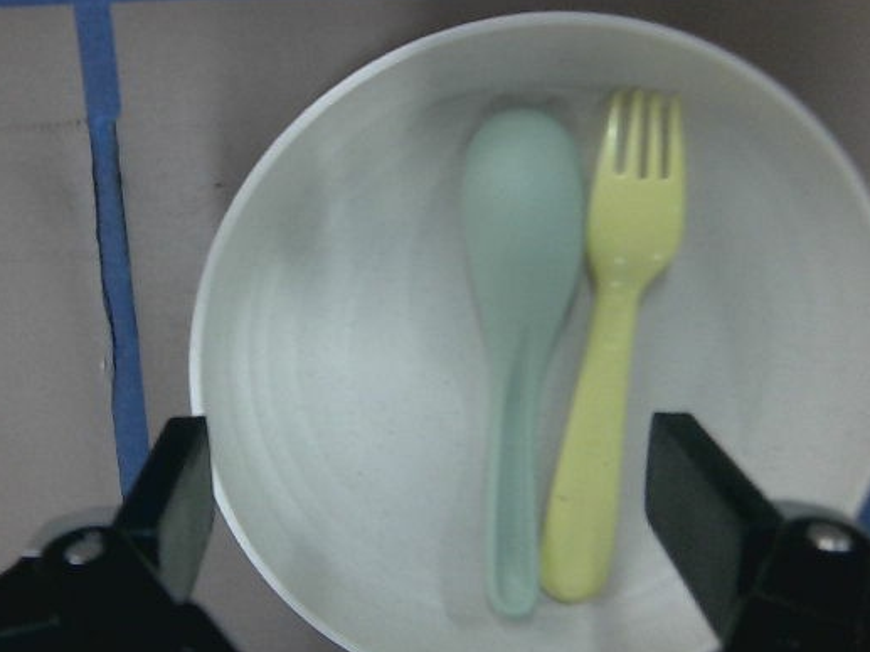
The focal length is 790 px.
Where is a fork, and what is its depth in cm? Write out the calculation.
Location: (611, 356)
Edge pixels: (582, 599), (654, 92)
Size in the image = √((654 − 582)² + (599 − 92)²) = 512 px
Physical size ≈ 15.4 cm
Distance = focal length × physical size / size in the image = 790 × 15.4 / 512 = 23.8 cm
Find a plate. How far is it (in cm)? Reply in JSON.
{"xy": [344, 406], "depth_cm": 24.3}
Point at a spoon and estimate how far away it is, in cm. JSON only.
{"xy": [519, 287], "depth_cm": 22.6}
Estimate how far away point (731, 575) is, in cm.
11.1
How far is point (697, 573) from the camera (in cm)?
12.3
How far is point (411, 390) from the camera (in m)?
0.248
